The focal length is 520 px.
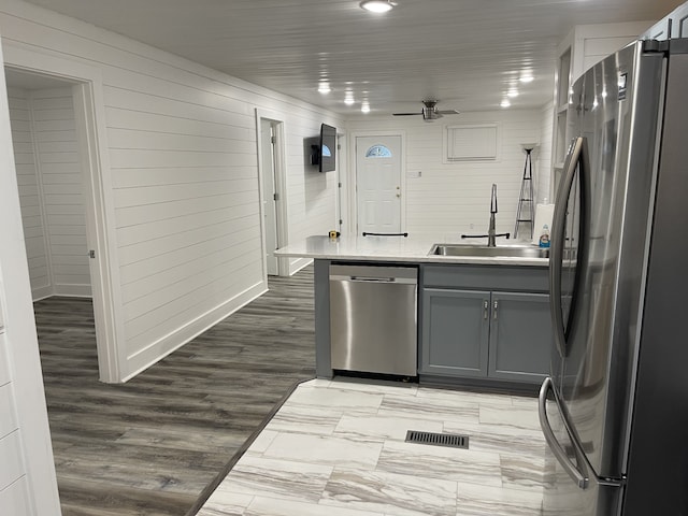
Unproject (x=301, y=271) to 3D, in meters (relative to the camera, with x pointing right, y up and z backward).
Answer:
(-0.61, -0.19, -7.46)

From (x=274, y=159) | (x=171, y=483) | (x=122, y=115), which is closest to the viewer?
(x=171, y=483)

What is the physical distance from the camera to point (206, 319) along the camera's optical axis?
16.1ft

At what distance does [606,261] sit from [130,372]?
342cm

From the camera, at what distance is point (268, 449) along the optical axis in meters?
2.76

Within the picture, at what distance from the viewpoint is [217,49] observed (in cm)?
405

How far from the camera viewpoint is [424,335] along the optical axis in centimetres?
343

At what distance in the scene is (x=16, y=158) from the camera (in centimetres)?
572

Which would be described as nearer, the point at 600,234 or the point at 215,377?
the point at 600,234

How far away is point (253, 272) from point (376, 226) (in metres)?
4.43

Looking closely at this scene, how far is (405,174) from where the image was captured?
31.4 ft

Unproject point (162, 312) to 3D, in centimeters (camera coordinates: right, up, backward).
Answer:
(-147, -44, -420)

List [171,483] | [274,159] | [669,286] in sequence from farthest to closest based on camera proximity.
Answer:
[274,159], [171,483], [669,286]

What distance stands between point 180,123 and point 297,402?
257 cm

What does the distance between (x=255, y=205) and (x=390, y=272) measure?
2918 millimetres

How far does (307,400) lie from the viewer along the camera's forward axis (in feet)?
11.0

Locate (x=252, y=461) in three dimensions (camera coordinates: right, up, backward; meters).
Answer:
(-0.47, -1.04, -2.66)

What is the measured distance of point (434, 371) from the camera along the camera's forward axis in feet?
11.4

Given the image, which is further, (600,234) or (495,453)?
(495,453)

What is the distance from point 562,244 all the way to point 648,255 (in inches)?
13.6

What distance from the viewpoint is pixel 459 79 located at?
218 inches

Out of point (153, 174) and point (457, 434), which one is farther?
point (153, 174)

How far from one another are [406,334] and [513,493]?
1.28 m
